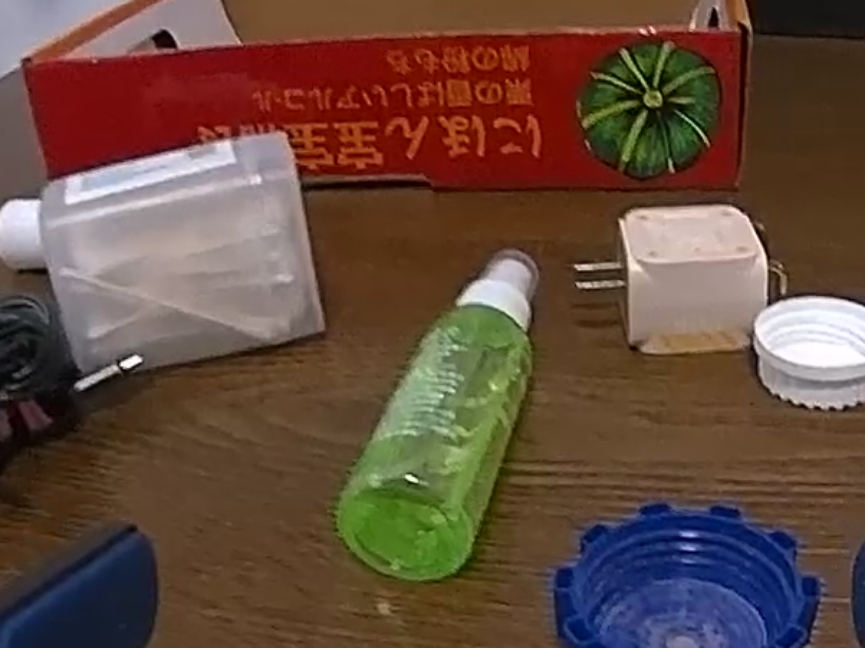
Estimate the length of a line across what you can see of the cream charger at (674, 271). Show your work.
Physical size ≈ 4.9 cm
Endpoints: (671, 205), (678, 353)
Apparent size = √((678 − 671)² + (353 − 205)²) = 148 px
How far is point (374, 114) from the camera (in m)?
0.447
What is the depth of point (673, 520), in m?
0.229
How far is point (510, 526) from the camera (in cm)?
26.2
